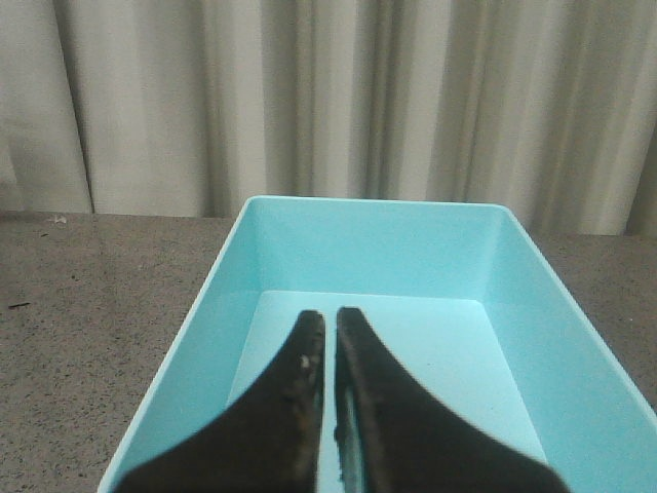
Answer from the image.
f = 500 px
> The blue box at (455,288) within 20 cm of the fingers' ends? Answer yes or no.
no
